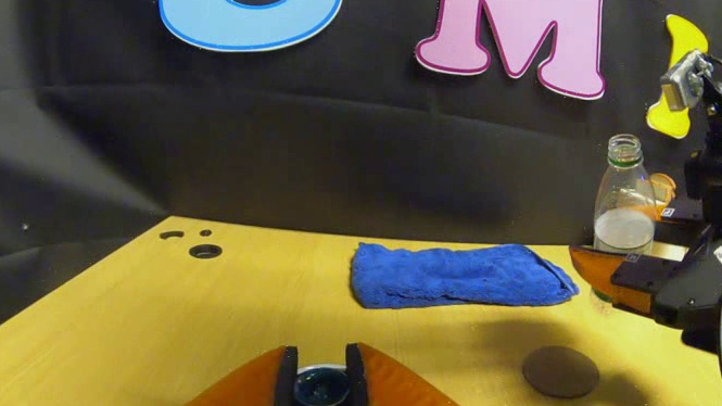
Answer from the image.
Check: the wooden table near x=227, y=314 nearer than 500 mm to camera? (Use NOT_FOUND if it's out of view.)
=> yes
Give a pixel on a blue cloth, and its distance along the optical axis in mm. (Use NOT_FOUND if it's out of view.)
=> x=455, y=275, 475 mm
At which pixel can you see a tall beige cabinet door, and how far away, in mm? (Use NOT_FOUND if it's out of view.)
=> NOT_FOUND
